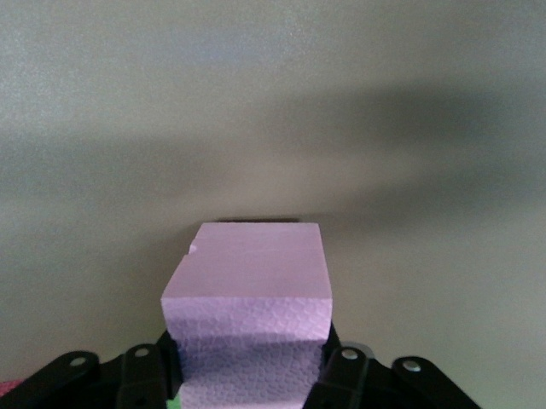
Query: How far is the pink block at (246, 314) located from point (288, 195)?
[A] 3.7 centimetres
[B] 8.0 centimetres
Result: [B] 8.0 centimetres
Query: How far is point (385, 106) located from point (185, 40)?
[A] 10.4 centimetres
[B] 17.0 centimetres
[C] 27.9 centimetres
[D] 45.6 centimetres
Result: [A] 10.4 centimetres
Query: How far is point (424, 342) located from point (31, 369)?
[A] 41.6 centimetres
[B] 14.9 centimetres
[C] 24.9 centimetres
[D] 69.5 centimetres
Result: [C] 24.9 centimetres
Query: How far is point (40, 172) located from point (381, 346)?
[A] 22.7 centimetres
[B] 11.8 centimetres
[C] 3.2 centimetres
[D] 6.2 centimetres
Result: [A] 22.7 centimetres
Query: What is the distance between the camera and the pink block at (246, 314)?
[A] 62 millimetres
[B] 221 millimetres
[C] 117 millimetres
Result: [C] 117 millimetres
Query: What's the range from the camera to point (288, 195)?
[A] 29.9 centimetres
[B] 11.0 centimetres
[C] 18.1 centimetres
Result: [C] 18.1 centimetres
